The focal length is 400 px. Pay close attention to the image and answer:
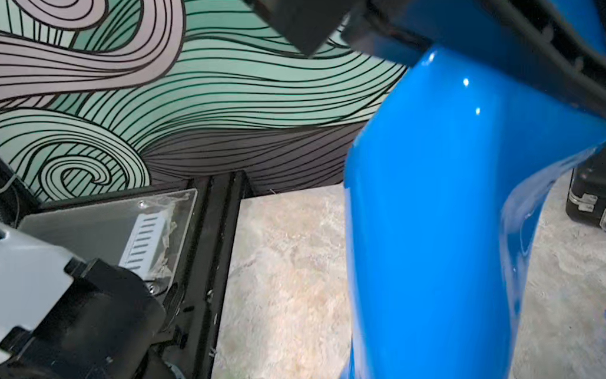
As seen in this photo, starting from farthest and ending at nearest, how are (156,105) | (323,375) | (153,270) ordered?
(156,105) > (153,270) > (323,375)

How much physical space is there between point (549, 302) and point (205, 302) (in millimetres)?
351

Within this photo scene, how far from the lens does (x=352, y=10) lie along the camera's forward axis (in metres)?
0.088

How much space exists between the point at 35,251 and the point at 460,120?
258 millimetres

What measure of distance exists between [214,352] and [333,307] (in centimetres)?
12.0

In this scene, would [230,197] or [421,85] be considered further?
[230,197]

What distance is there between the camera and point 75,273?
27.3 cm

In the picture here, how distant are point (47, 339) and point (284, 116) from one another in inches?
14.32

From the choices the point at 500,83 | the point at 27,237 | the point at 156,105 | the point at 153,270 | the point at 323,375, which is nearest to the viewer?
the point at 500,83

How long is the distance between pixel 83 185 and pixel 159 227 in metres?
0.147

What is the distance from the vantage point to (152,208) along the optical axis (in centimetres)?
58.4

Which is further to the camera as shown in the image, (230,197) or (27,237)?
(230,197)

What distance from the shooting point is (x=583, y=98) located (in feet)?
0.268

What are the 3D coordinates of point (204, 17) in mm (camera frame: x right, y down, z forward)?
(-101, -175, 490)

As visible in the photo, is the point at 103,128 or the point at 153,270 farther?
the point at 103,128

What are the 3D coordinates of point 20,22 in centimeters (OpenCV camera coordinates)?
(-28.4, -15.9, 50.5)

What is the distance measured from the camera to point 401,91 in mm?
103

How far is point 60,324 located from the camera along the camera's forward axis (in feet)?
0.849

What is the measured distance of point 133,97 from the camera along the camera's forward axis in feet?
1.799

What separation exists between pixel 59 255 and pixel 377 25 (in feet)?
0.816

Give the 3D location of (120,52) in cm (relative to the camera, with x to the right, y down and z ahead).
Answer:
(-19.7, -14.1, 51.8)

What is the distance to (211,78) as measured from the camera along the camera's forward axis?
529mm

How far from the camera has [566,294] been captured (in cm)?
34.5
